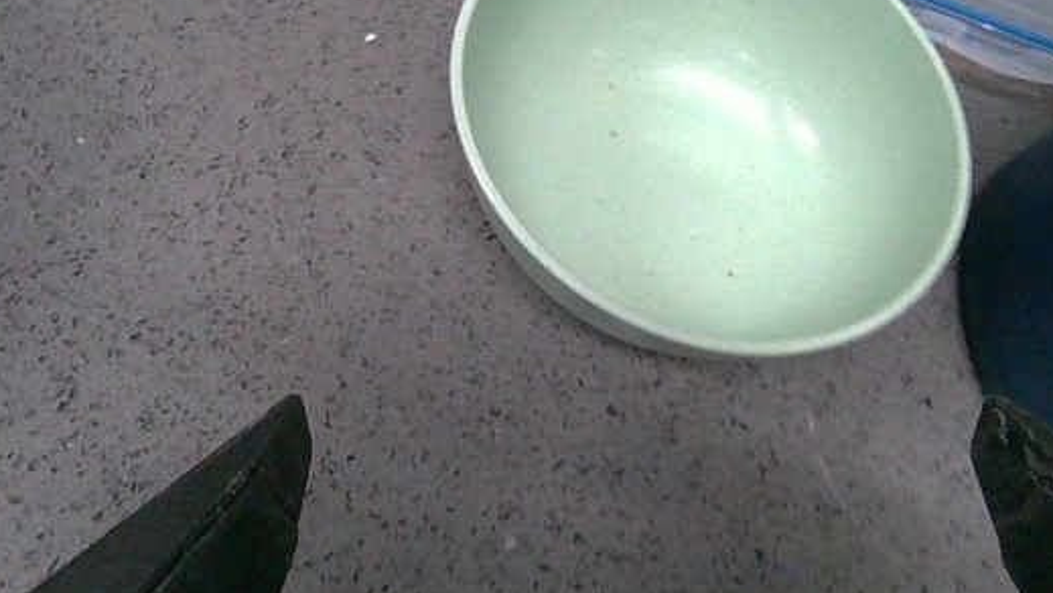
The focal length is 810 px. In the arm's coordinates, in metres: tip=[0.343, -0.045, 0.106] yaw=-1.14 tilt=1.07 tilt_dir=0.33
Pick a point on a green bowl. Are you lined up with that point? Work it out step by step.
Green bowl: at (713, 128)
Going straight down, the gripper lands at: (500, 564)
Error right in the picture ≈ 0.060 m
Error up in the picture ≈ 0.131 m
Picture right, in the arm's axes = (cos(yaw), sin(yaw)) = (cos(-1.14), sin(-1.14)) = (0.418, -0.909)
Picture up, in the arm's axes = (-sin(yaw), cos(yaw)) = (0.909, 0.418)
Move = error right × picture right + error up × picture up = 0.060 × (0.418, -0.909) + 0.131 × (0.909, 0.418) = (0.144, 0.000) m
New position = tip + move = (0.343, -0.045) + (0.144, 0.000) = (0.487, -0.045) m
Length of the move = √(0.144² + 0.000²) = 0.144 m
Lined up (within 0.02 m)? 0.144 ≥ 0.02, so no
